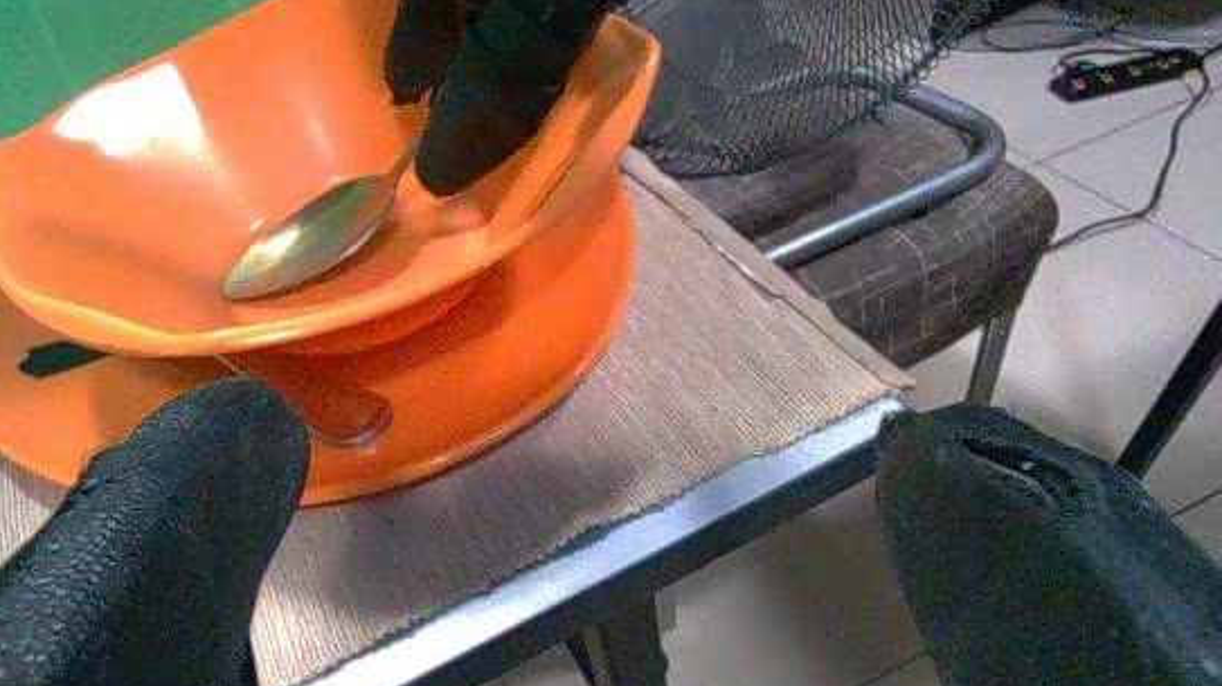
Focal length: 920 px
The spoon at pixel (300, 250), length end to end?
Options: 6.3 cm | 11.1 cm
6.3 cm
